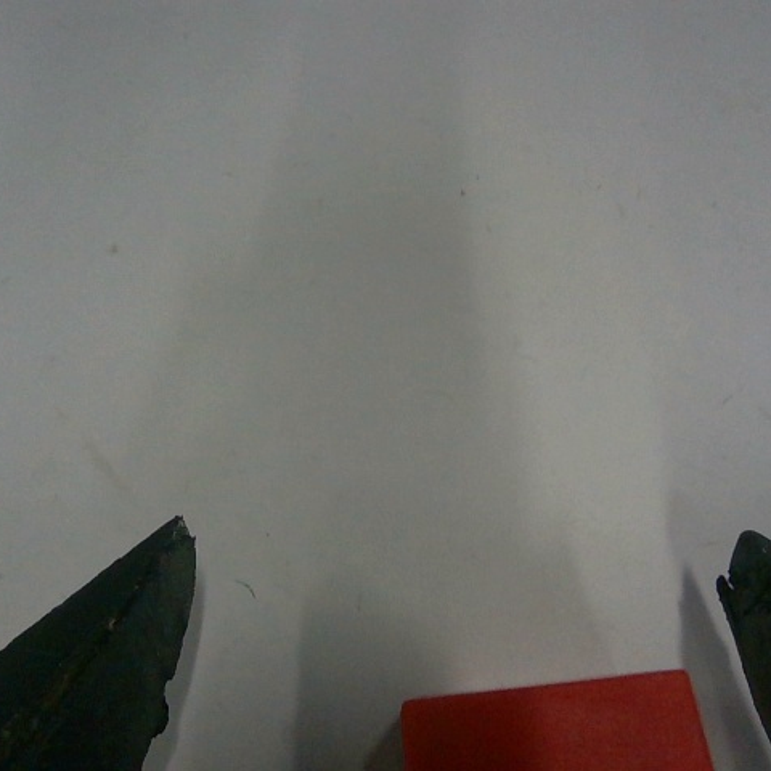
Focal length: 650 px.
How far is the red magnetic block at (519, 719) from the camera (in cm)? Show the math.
Physical size ≈ 4.0 cm
Endpoints: (400, 719), (702, 719)
Size in the image = 702 - 400 = 302 px
Distance from the camera = focal length · physical size / size in the image = 650 · 4.0 / 302 = 8.6 cm
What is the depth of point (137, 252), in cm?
15.4
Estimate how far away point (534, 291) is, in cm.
14.5
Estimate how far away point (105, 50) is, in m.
0.19
